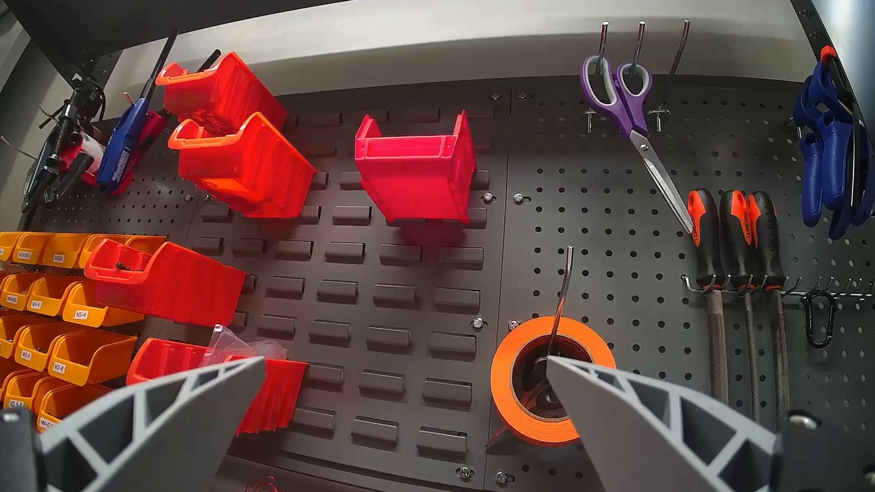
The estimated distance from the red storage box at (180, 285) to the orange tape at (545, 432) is 39.2 cm.
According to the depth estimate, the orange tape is 34.6 cm from the camera.
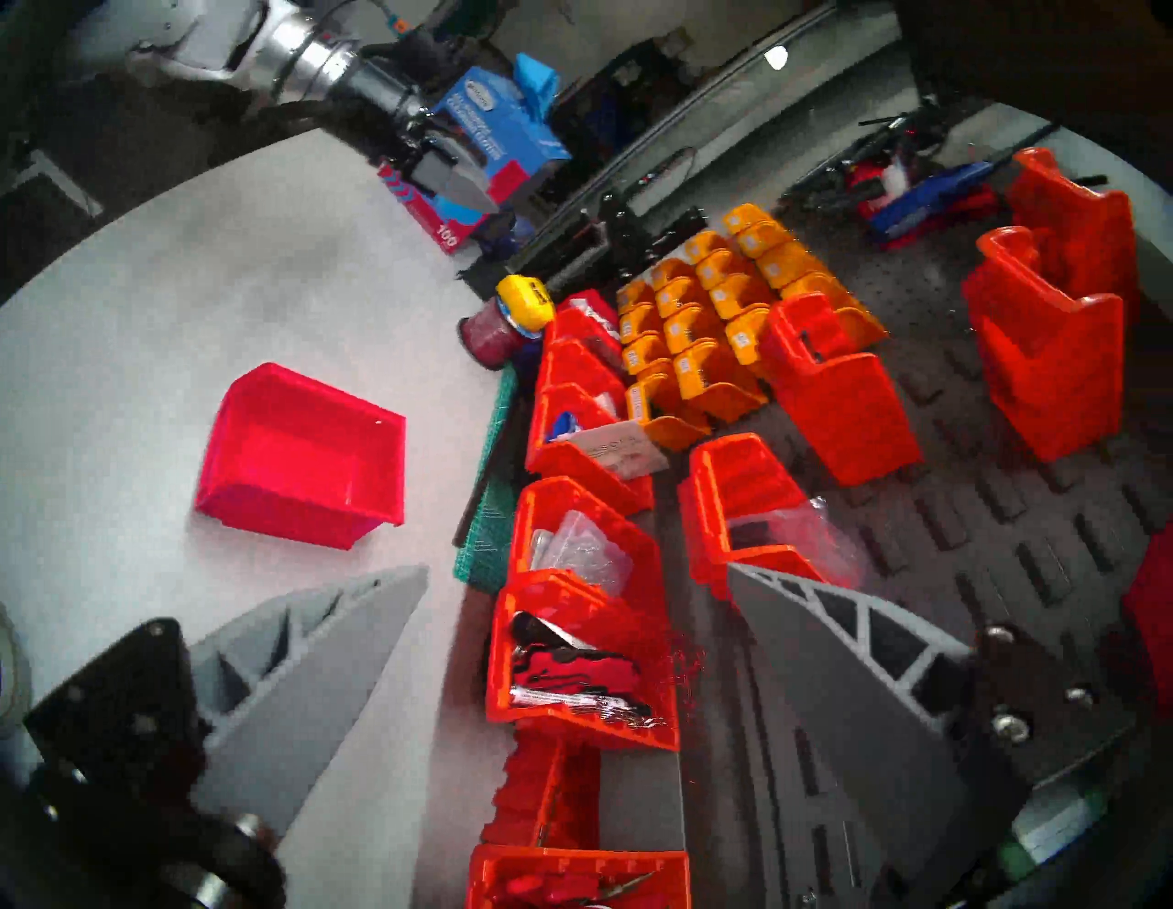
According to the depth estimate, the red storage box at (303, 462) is 37.7 cm from the camera.
